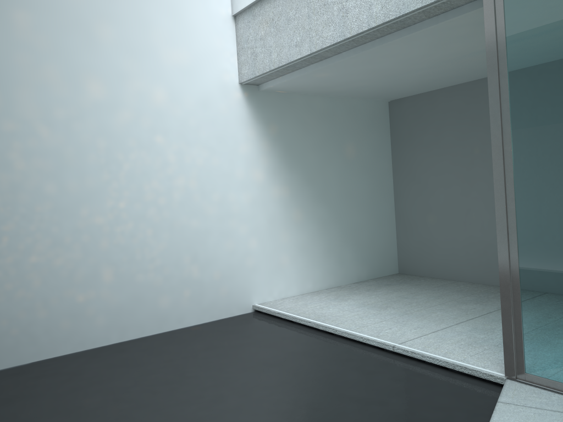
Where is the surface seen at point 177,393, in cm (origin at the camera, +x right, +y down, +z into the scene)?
(-58, 112, 273)

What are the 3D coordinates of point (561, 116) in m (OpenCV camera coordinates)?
(1.29, -0.36, 2.25)

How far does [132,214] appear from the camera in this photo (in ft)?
12.7

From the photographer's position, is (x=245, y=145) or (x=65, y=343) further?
(x=245, y=145)

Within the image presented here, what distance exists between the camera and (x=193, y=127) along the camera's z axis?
4206 mm

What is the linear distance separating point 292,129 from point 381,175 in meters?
1.32

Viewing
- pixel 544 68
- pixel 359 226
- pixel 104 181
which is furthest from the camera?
pixel 359 226

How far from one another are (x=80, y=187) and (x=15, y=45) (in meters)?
1.08

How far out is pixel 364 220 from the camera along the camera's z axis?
5.37m

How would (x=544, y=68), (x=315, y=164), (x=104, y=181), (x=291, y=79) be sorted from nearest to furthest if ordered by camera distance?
(x=544, y=68) < (x=104, y=181) < (x=291, y=79) < (x=315, y=164)

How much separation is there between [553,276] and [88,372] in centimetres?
279

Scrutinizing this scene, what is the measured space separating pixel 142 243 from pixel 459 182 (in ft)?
10.3

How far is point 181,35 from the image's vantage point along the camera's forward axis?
4162 millimetres

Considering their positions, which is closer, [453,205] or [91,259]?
[91,259]

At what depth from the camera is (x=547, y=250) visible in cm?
233

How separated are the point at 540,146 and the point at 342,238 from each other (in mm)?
2983

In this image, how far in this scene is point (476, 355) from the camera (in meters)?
2.86

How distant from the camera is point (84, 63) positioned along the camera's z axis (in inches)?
145

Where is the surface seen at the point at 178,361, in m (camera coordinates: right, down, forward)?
(-0.68, 1.12, 3.25)

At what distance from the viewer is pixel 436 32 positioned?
124 inches

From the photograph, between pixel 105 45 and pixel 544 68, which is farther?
pixel 105 45

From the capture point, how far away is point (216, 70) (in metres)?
4.35

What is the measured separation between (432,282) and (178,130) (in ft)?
9.73
